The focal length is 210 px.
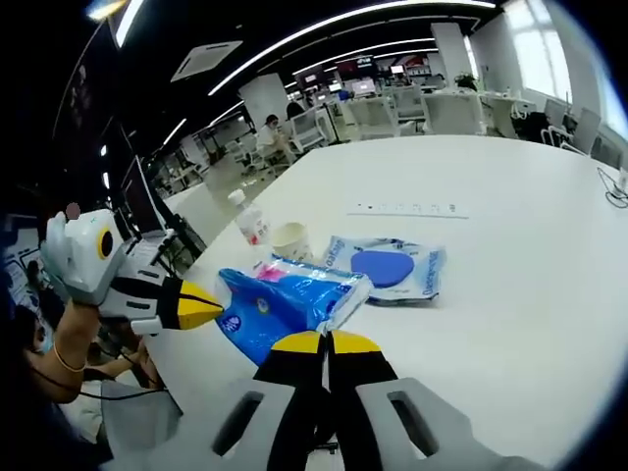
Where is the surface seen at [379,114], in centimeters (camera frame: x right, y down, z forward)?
(51.2, -113.5, 158.1)

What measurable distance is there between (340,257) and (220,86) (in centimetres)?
572.3

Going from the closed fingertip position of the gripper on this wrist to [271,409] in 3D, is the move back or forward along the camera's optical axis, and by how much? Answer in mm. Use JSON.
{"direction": "back", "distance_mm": 83}

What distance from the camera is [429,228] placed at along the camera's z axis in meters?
0.375

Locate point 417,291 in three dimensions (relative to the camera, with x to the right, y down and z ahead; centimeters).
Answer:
(13.7, 7.6, 27.1)

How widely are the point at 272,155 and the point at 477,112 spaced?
3003 millimetres

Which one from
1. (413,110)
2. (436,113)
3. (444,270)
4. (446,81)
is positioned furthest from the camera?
(446,81)

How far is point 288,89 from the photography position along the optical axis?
475.0cm

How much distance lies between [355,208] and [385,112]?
1532 millimetres

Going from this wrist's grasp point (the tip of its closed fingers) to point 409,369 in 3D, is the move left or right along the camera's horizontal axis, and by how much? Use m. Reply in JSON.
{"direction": "right", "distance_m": 0.098}

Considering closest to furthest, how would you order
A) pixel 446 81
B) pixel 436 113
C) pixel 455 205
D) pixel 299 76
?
1. pixel 455 205
2. pixel 436 113
3. pixel 299 76
4. pixel 446 81

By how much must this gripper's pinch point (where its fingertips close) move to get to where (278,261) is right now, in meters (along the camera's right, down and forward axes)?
(-0.054, -0.034, 0.067)

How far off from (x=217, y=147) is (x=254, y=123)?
124.9cm

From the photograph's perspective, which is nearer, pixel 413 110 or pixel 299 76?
pixel 413 110

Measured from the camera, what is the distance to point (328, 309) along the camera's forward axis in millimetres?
127

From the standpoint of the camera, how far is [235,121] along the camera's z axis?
15.575 feet

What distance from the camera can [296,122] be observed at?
245.4 centimetres

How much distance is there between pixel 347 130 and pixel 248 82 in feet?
10.298

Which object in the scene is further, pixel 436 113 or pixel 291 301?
pixel 436 113

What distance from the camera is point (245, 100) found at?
4456mm

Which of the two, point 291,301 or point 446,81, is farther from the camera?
point 446,81

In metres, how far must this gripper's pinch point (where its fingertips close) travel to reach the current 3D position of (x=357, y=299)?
0.021

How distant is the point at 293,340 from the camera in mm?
95

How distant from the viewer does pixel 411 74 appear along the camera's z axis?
404.4 centimetres

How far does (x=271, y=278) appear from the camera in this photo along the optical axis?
0.585ft

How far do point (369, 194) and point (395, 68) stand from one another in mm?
6265

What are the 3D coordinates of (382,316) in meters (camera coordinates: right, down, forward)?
(0.087, 0.113, 0.280)
